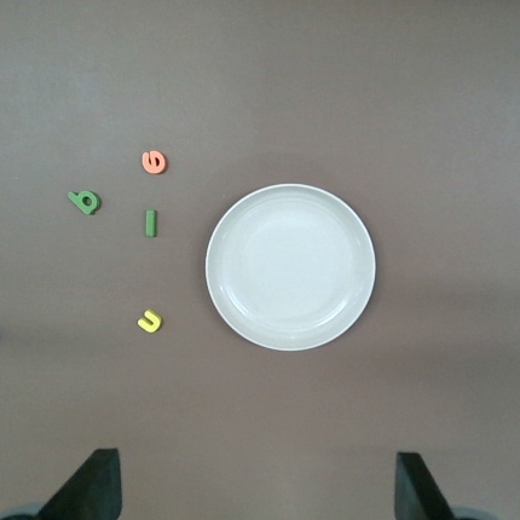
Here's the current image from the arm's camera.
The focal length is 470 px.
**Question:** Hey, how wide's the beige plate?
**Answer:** 19.9 cm

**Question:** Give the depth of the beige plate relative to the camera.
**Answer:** 56.9 cm

